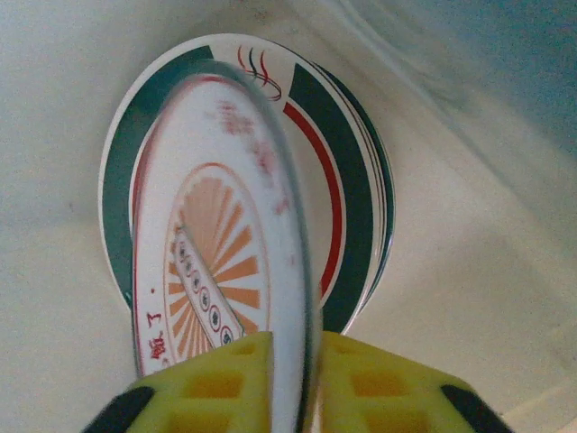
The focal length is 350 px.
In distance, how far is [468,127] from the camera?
17.8cm

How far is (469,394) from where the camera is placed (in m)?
0.061

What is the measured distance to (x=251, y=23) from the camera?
0.700 ft

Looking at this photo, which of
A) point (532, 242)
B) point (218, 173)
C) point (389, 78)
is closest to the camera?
point (218, 173)

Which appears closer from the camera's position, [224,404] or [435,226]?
[224,404]

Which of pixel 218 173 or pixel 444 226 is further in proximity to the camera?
pixel 444 226

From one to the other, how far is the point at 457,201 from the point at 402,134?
0.046 metres

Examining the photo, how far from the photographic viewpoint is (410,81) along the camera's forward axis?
7.43 inches

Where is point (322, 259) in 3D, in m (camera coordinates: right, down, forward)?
(0.015, 0.018, 0.167)

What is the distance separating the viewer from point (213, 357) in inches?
2.96

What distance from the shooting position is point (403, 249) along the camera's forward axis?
0.198m

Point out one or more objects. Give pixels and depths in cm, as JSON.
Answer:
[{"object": "plate", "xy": [216, 262], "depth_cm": 15.4}]

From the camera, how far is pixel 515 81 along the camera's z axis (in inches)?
6.58

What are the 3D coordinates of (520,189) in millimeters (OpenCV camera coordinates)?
(112, -15, 170)

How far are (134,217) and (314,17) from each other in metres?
0.161

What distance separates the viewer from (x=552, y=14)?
15.9 centimetres

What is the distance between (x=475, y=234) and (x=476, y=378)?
0.250ft

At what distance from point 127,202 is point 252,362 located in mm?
182
